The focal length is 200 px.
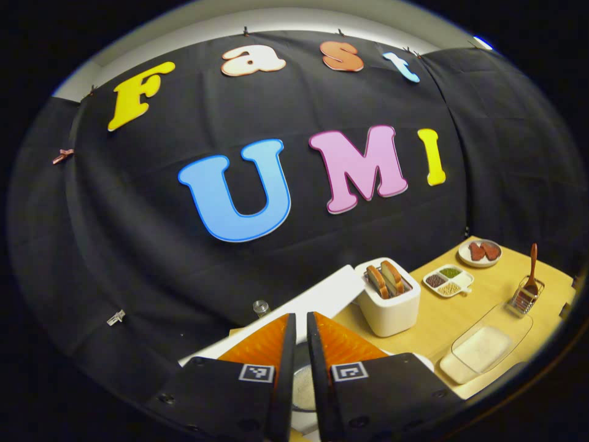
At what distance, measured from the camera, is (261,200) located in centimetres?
56.6

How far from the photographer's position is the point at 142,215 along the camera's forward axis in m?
0.49

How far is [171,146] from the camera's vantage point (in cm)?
47.7

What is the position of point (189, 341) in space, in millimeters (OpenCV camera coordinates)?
(-443, 571, 594)

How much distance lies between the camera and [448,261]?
609 mm

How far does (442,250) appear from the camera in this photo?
0.77m

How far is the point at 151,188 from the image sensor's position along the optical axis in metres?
0.49

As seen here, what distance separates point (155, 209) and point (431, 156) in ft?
3.49

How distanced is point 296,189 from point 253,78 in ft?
1.52

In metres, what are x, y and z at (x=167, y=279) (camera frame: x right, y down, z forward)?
(-0.429, 0.220, 0.538)

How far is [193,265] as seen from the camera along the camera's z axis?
554 millimetres

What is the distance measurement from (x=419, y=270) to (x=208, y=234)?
785 mm

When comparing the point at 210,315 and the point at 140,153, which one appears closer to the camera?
the point at 140,153

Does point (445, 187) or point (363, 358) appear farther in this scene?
point (445, 187)

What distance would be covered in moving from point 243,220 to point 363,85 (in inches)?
28.22

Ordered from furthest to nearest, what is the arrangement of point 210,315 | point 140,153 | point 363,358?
point 210,315 > point 140,153 > point 363,358

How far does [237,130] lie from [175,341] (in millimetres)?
949

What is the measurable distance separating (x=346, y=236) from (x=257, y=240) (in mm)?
294

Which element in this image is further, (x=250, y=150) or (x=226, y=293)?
(x=226, y=293)

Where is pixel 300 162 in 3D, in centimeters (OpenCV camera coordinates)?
(1.9, -20.0, 56.8)

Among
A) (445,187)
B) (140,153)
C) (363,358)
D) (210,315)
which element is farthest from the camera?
(445,187)

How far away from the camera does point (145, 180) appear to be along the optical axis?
18.76 inches

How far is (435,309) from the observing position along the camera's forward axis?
16.36 inches
